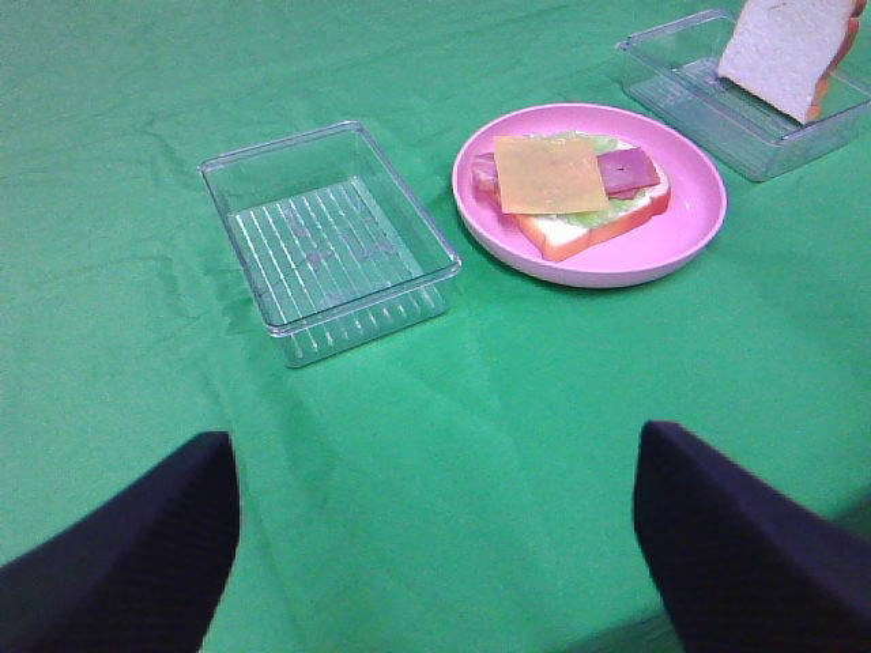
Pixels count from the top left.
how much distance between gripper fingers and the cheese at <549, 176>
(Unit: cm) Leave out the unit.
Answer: 43.5
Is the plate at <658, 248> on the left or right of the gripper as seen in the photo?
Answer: right
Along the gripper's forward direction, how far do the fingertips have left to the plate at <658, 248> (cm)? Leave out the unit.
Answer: 39.0
